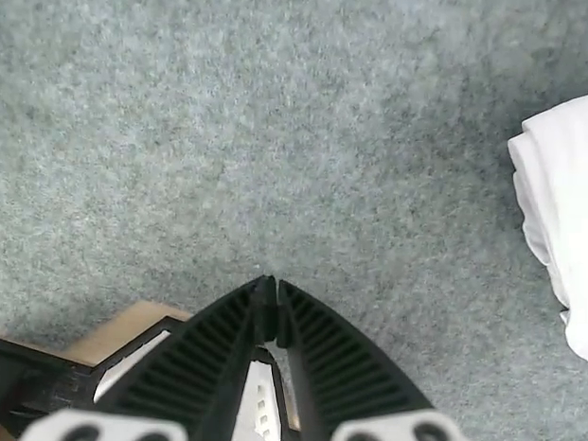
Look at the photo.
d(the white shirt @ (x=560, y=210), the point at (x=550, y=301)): 7.3 cm.
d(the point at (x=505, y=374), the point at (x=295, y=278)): 14.3 cm.
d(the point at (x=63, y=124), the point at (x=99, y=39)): 4.4 cm.
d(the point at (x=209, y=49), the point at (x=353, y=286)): 14.0 cm.
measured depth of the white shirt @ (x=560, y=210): 19.2 cm.
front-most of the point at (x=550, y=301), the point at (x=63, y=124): The point at (x=63, y=124).
